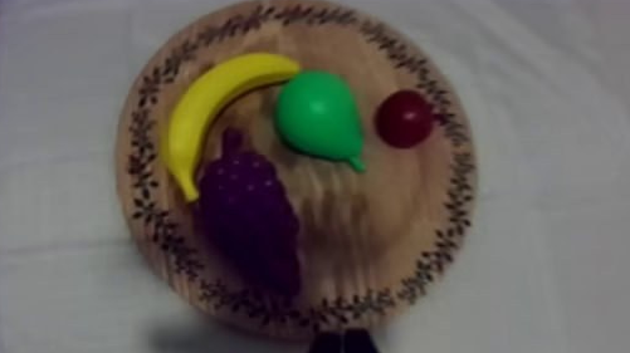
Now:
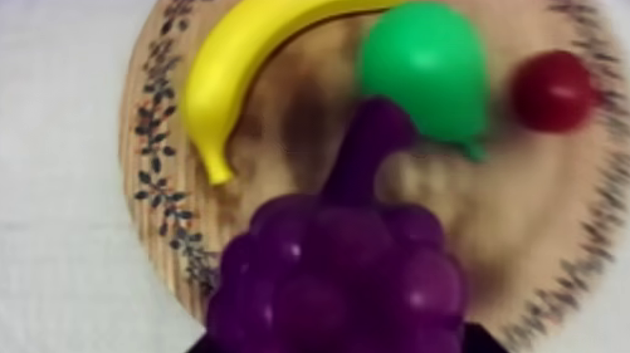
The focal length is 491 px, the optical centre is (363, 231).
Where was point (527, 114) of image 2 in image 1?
[389, 135]
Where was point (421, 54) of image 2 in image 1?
[316, 101]
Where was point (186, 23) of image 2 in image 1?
[156, 99]
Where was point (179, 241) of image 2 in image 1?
[168, 244]
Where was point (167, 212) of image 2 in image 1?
[158, 225]
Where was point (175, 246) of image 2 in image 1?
[165, 248]
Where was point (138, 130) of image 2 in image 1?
[131, 171]
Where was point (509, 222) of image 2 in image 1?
[390, 209]
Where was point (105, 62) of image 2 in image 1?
[97, 127]
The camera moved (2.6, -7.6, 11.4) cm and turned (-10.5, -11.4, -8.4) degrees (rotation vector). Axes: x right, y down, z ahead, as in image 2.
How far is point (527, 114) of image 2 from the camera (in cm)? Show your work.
In image 1: (389, 135)
Lens distortion: too large to triangulate
Depth by eye ≈ 25.2 cm
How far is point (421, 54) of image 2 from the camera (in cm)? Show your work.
In image 1: (316, 101)
Lens distortion: too large to triangulate
Depth by eye ≈ 20.7 cm
